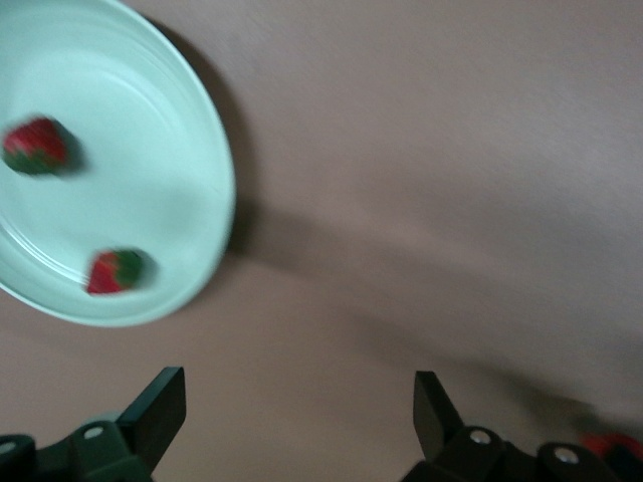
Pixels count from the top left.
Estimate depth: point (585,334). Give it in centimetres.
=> 25.4 cm
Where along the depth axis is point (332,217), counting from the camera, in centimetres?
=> 24.5 cm
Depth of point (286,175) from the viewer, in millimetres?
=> 239 mm
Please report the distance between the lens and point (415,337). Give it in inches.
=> 10.5 in
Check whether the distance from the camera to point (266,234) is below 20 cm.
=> no
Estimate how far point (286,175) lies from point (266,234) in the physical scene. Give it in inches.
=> 1.6 in
